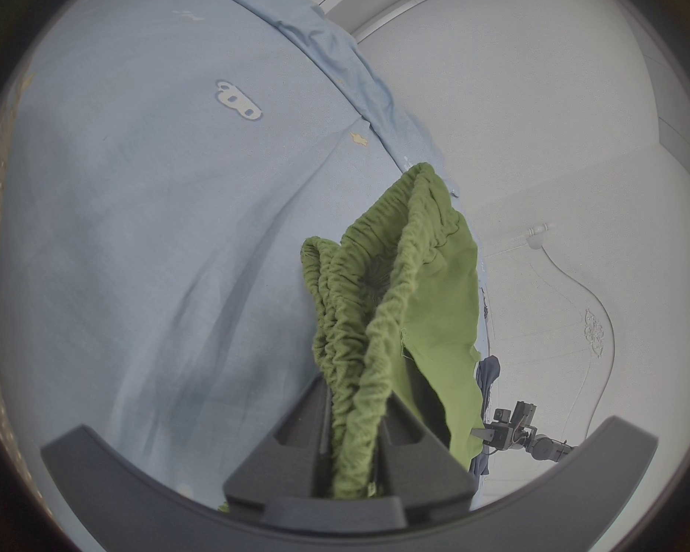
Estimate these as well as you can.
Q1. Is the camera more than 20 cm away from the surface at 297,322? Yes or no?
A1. No

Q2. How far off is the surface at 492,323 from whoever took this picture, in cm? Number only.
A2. 84.7

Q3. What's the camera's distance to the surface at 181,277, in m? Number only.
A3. 0.068

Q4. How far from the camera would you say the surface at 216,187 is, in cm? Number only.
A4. 8.8

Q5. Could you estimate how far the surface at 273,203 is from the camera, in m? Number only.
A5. 0.115

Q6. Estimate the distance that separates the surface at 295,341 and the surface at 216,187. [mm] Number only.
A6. 97

